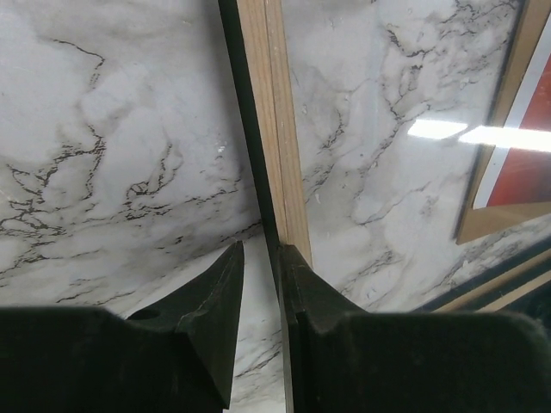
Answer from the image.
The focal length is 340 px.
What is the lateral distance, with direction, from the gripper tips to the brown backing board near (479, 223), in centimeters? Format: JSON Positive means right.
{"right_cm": 15.0}
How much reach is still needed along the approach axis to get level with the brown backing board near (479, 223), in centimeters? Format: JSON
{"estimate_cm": 6.5}
